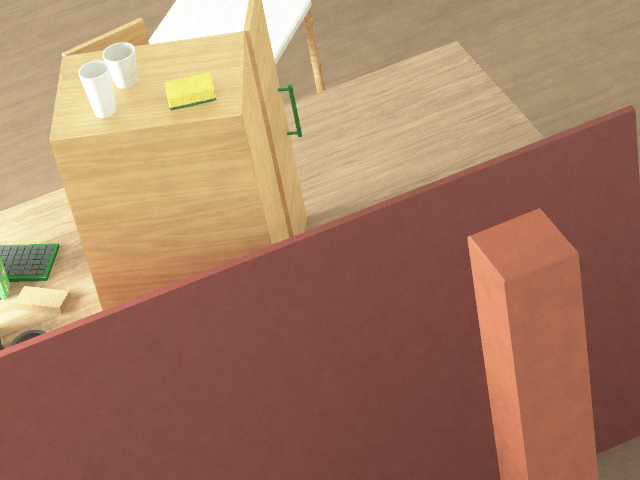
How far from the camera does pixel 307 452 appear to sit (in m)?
4.444

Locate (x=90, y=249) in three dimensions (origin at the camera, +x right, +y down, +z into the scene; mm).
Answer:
(-501, 21, 4123)

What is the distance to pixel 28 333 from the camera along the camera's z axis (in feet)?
14.839

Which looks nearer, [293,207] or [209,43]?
[209,43]

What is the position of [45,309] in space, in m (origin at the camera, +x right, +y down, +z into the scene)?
(-0.669, 0.169, 4.599)

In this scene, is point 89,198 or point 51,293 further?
point 51,293

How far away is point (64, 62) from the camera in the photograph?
4145 millimetres

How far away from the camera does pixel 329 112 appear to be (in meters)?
5.050

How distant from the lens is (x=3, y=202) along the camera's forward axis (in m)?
6.068

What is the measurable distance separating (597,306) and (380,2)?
233.2cm

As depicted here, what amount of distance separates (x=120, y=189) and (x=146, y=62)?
0.961ft

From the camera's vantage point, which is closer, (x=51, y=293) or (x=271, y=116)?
(x=271, y=116)

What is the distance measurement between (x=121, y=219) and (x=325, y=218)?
78.3 cm

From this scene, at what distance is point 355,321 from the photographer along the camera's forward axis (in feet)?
13.987

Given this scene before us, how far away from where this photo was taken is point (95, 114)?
397.1 centimetres

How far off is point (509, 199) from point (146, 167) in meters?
0.834

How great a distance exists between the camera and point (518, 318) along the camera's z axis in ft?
11.503
